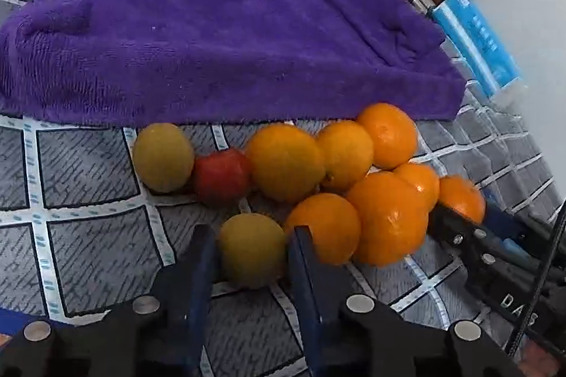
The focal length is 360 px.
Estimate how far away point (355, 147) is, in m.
0.164
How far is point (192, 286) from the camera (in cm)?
8.7
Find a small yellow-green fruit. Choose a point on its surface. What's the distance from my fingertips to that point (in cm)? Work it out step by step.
Where the fingertips would meet: at (250, 240), depth: about 13.1 cm
Small yellow-green fruit: at (252, 249), depth: about 11.0 cm
Ahead = object depth - fingertip depth = 11.0 - 13.1 = -2.1 cm
Right of the fingertips: about 0.1 cm
Down from the fingertips: about -0.2 cm
Distance = sqrt(ahead^2 + right^2 + down^2) = sqrt((-2.1)^2 + 0.1^2 + (-0.2)^2) = 2.1 cm
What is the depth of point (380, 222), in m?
0.138
